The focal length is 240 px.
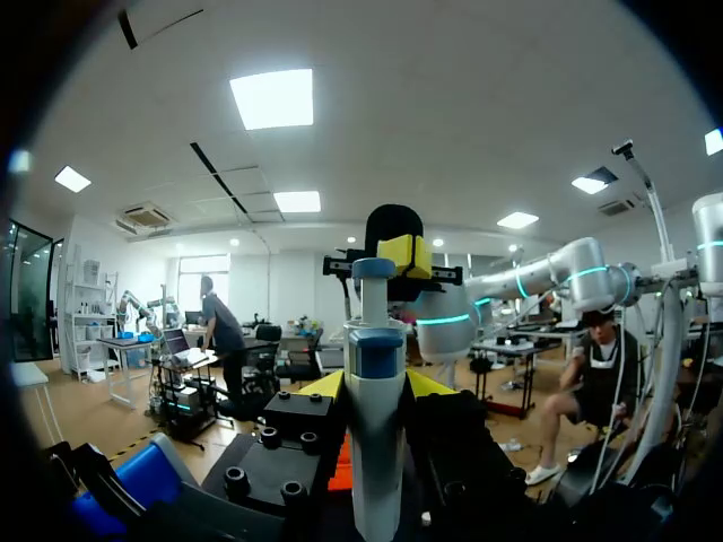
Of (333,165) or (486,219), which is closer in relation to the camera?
(333,165)

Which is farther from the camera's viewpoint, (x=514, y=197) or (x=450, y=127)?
(x=514, y=197)

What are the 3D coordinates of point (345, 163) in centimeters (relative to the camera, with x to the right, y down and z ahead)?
(-29.1, -124.9, 227.7)

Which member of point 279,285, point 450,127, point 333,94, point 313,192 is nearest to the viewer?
point 333,94

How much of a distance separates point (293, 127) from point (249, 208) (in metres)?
1.826

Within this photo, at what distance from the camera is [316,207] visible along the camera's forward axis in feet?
10.496

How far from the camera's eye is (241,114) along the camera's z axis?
1269mm

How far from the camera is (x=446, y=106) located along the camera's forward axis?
4.741 feet

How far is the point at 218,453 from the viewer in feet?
4.107

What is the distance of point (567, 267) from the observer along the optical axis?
46.1 centimetres

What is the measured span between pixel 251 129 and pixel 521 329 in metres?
4.533

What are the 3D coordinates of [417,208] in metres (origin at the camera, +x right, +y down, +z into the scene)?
(0.674, -1.129, 3.484)

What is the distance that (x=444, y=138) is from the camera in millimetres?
1861

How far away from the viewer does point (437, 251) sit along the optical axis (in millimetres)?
5743

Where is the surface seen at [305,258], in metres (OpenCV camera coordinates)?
(-1.502, -0.549, 5.196)

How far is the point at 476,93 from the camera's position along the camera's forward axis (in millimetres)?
1242

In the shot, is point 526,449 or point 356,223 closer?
point 526,449

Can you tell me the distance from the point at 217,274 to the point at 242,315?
3.878ft

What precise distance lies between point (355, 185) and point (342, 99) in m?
1.397

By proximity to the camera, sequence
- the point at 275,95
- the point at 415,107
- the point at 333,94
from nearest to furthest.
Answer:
the point at 275,95
the point at 333,94
the point at 415,107

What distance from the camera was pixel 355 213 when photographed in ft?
11.977

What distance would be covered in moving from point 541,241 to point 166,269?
964.1 centimetres

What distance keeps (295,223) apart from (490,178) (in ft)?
9.769
